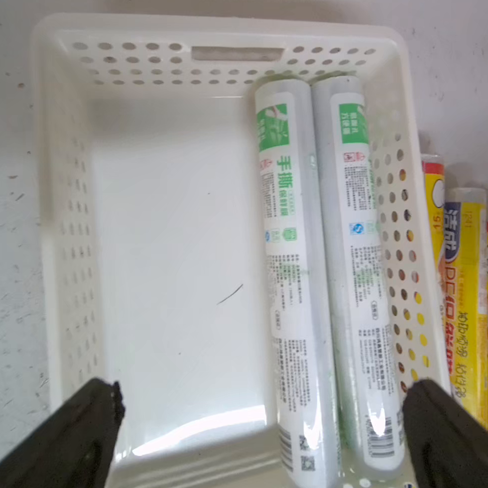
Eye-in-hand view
1. How far is the white basket at (148, 133) displaced sideways from the gripper fingers? A rough figure will do. Reply in plain English.
I need to move sideways to line up with the white basket at (148, 133), and the move is 10 centimetres to the left.
2. What's the image-vertical offset of the white basket at (148, 133) from the gripper's line in the wrist camera? A rough figure will do. Reply in plain English.
Measured in the wrist cam image, the white basket at (148, 133)'s vertical distance from the end effector's aim line is 1 centimetre up.
3. Tool tip moves 10 centimetres along its heading. Still short of the white basket at (148, 133) afterwards? Reply YES or NO.
YES.
